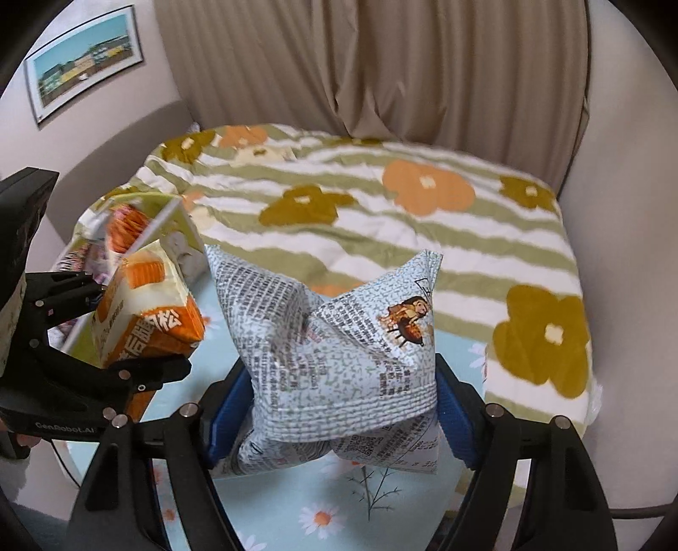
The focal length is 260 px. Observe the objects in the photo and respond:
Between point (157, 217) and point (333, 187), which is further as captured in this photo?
point (333, 187)

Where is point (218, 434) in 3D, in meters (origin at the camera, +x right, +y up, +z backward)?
(-0.038, -0.045, -0.066)

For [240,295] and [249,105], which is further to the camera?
[249,105]

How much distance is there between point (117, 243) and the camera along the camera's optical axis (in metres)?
0.217

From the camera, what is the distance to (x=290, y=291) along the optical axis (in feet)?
0.324

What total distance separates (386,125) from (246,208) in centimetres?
71.0

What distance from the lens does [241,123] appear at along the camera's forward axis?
4.124ft

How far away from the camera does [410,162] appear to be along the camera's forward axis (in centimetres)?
76.2

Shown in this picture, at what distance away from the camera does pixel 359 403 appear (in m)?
0.075

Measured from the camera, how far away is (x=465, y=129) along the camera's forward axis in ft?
2.889

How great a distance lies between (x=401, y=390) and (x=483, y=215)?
689mm

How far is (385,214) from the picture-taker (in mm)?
651

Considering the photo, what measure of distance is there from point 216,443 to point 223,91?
5.607ft

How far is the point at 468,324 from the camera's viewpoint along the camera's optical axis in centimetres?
45.5

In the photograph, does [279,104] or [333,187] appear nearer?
[333,187]

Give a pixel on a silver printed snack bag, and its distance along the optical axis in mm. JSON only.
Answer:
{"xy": [339, 356], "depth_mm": 82}

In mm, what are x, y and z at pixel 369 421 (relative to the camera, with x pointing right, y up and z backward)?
(9, -41, -74)

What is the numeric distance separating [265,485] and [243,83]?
1.643 metres

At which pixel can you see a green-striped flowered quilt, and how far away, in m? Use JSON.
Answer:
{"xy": [382, 203], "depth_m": 0.686}
